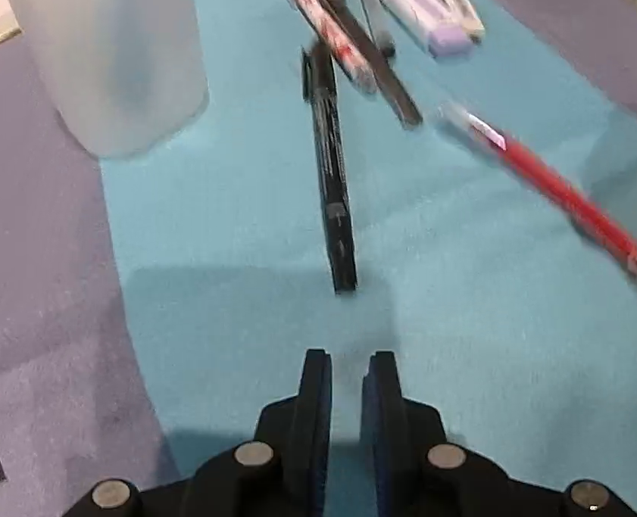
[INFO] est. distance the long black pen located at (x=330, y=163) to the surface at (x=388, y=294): 6 cm
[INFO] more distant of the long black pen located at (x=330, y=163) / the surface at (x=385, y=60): the surface at (x=385, y=60)
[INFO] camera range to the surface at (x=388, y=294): 15 cm
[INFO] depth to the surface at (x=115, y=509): 6 cm
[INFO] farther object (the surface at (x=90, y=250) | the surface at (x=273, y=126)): the surface at (x=273, y=126)
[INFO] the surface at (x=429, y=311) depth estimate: 15 cm
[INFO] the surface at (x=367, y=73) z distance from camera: 20 cm
